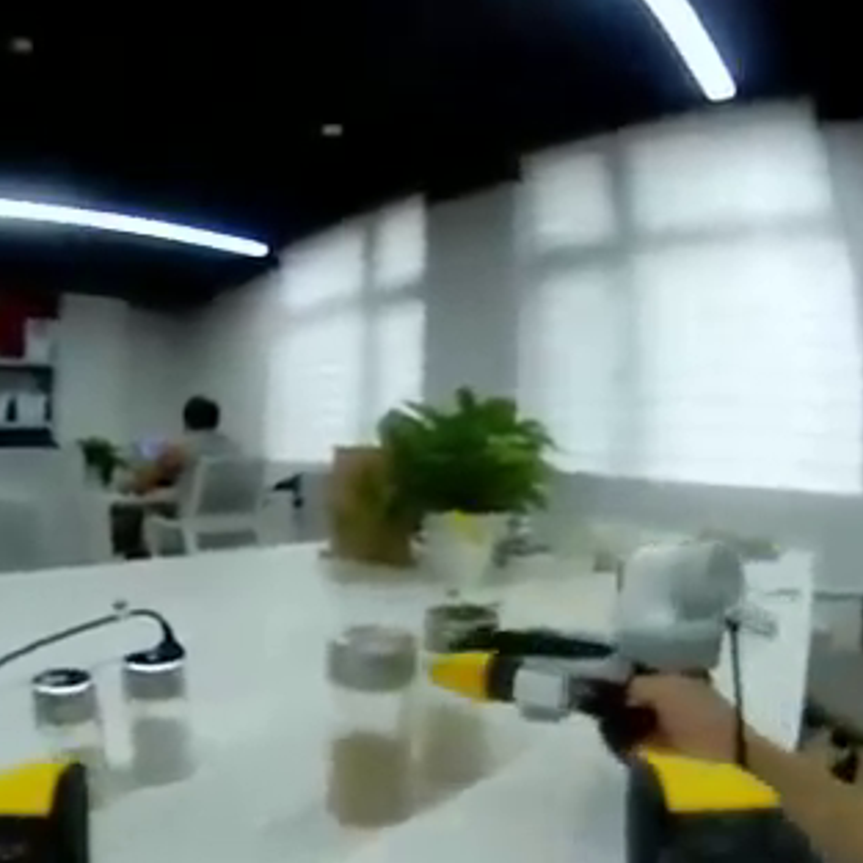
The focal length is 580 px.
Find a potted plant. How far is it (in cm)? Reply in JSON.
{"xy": [464, 464], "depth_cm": 105.7}
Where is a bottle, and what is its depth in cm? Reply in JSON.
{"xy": [373, 660], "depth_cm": 31.9}
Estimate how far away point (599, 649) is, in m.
0.337
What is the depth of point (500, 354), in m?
2.909
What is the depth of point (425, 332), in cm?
327.3
